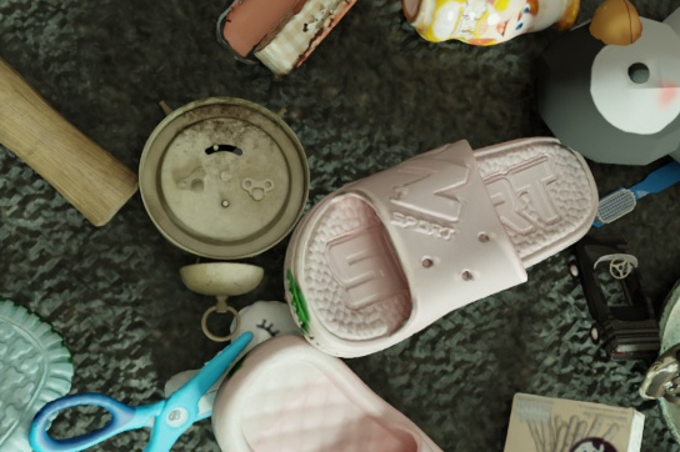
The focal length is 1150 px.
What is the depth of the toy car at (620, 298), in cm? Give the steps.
Opposite edges: (597, 237), (634, 360)
Real size across the view ≈ 8.3 cm
Size in the image = sqrt((634 - 597)^2 + (360 - 237)^2) = 128 px
Distance = focal length * real size / size in the image = 1150 * 8.3 / 128 = 74.6 cm
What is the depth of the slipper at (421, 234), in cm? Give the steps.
Opposite edges: (287, 303), (585, 159)
Real size across the view ≈ 19.4 cm
Size in the image = sqrt((585 - 287)^2 + (303 - 159)^2) = 331 px
Distance = focal length * real size / size in the image = 1150 * 19.4 / 331 = 67.4 cm
